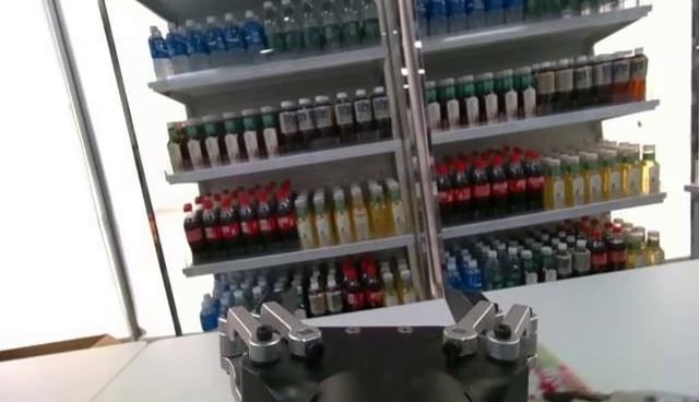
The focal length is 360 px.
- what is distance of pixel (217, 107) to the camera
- about 1.62 m
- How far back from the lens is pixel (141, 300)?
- about 2.05 m
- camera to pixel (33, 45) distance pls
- about 1.81 m
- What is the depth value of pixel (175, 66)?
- about 1.33 m
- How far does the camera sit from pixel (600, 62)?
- about 1.33 m
